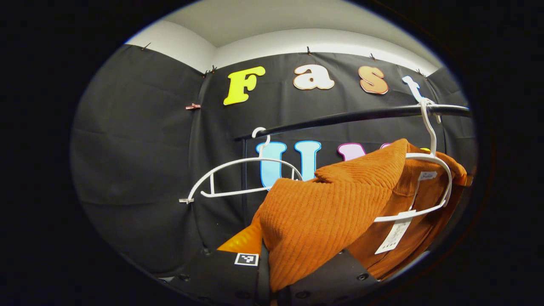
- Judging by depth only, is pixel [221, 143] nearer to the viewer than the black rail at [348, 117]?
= no
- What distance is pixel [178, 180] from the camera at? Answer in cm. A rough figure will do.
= 75
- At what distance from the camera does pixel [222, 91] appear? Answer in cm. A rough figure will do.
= 84
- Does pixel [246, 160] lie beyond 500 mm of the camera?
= no
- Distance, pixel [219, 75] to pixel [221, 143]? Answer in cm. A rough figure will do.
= 66
